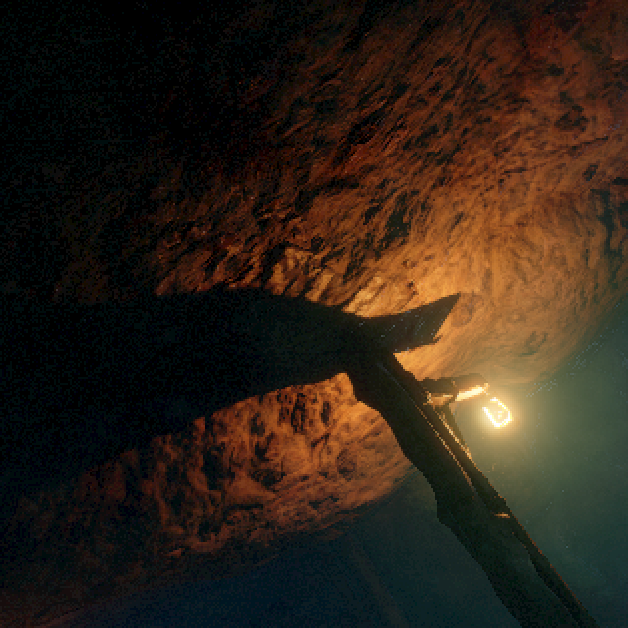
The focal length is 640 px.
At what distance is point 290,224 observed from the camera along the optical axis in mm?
4370

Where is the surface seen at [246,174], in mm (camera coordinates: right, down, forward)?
(-401, -832, 3739)

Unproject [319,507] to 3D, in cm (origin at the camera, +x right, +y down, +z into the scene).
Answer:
(7, 246, 824)

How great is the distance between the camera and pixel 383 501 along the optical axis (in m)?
10.0

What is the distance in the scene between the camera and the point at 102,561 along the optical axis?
6.04m

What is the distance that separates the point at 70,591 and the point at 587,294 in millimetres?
7014

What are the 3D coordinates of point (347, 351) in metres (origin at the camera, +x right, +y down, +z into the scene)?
(0.31, 0.33, 5.80)

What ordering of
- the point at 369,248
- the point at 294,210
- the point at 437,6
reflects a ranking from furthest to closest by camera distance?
the point at 369,248 > the point at 294,210 > the point at 437,6

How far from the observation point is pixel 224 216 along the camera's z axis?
3806 millimetres

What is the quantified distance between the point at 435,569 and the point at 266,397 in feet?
23.0

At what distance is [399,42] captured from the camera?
3675 mm

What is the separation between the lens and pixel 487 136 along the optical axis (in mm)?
5588

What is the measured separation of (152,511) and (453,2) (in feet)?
16.1

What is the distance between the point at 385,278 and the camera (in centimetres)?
557

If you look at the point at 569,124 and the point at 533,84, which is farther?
the point at 569,124

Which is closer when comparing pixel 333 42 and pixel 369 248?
pixel 333 42

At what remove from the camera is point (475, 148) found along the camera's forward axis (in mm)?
5582

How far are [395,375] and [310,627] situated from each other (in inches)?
244

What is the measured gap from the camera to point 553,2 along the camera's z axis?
4863 millimetres

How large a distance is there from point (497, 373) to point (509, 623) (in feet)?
15.2

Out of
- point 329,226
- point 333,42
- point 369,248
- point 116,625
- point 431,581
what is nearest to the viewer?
point 333,42

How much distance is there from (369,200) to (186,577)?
206 inches

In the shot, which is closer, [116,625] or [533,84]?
[533,84]
